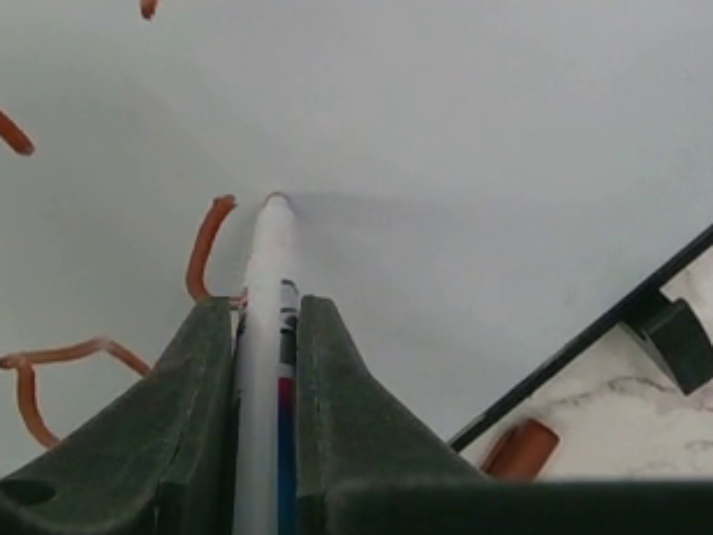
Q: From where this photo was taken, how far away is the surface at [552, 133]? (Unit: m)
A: I'd say 0.206 m.
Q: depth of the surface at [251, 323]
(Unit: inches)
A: Its depth is about 5.5 in.
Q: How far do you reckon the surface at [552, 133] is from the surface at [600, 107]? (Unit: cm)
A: My estimate is 1.3 cm.
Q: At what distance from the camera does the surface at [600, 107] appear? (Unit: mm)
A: The camera is 206 mm from the surface at [600, 107].
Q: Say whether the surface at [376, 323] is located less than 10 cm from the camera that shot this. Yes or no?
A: no
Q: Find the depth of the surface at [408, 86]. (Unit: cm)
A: Roughly 18.5 cm.
